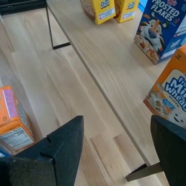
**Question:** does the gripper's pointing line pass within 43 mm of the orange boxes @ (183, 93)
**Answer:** No.

